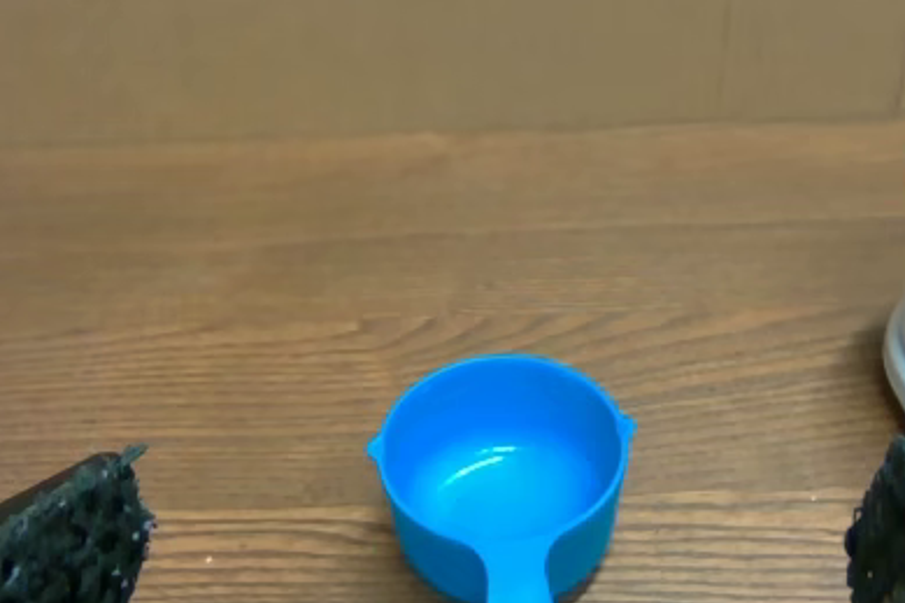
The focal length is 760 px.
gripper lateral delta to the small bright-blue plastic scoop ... 0.6 centimetres left
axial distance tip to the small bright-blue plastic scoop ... 16.6 centimetres
